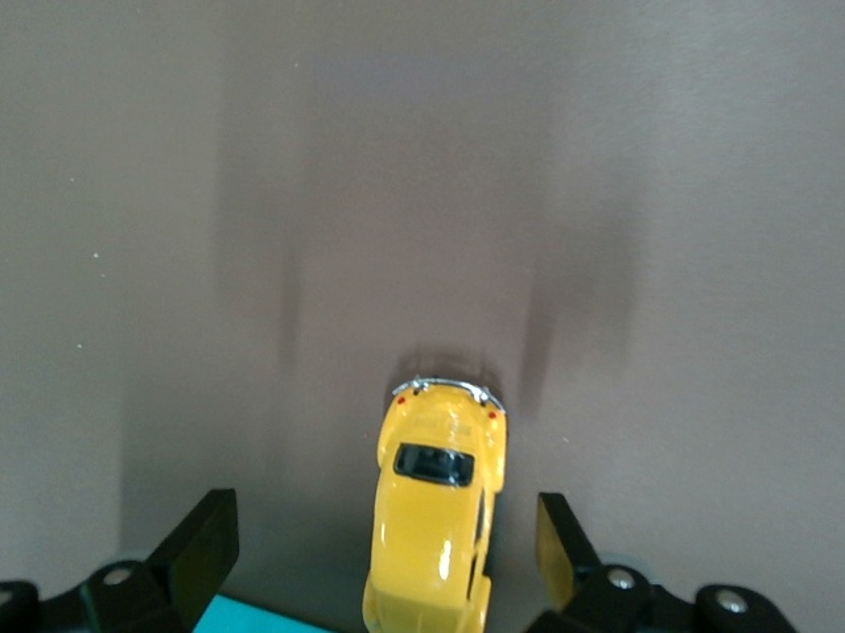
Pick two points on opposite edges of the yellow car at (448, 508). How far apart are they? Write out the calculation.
Real size ≈ 4.2 cm
Opposite edges: (375, 502), (493, 513)
Apparent size = √((493 - 375)² + (513 - 502)²) = 119 px
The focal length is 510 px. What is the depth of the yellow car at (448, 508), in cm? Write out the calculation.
Depth = focal length × real size / apparent size = 510 × 4.2 / 119 = 18.0 cm
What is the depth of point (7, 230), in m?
0.22
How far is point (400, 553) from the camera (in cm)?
17.1
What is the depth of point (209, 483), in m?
0.22
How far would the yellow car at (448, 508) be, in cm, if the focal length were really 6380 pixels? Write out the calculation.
Depth = focal length × real size / apparent size = 6380 × 4.2 / 119 = 225.2 cm
